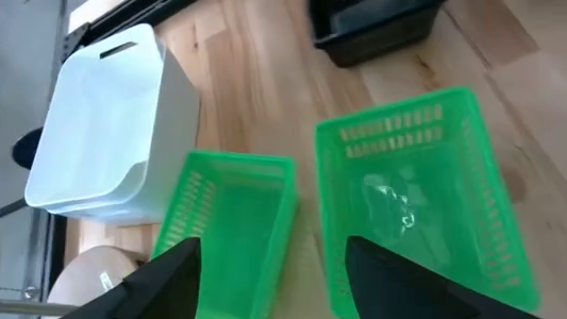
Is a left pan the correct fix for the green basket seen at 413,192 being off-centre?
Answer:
no
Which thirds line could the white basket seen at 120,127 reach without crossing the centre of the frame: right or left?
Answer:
left
